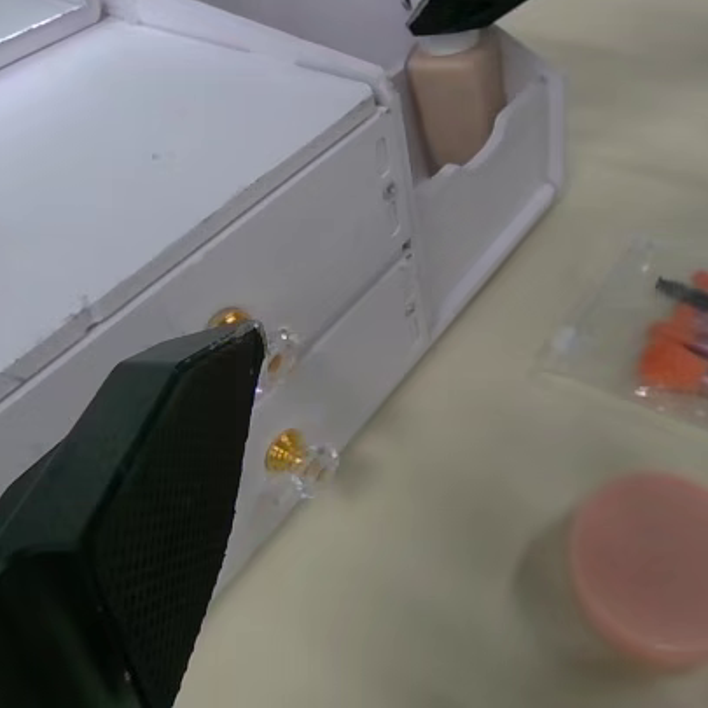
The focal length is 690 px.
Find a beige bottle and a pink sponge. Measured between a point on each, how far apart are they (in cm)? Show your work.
Beige bottle: pixel (457, 86), depth ≈ 27.7 cm
Pink sponge: pixel (666, 563), depth ≈ 19.8 cm
Difference in the image plane ≈ 17.1 cm
Depth difference = 27.7 − 19.8 = 7.9 cm
Total distance = √(difference in the image plane² + depth difference²) = √(17.1² + 7.9²) = 18.8 cm
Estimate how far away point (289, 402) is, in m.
0.20
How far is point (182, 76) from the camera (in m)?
0.22
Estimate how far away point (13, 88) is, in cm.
22.6
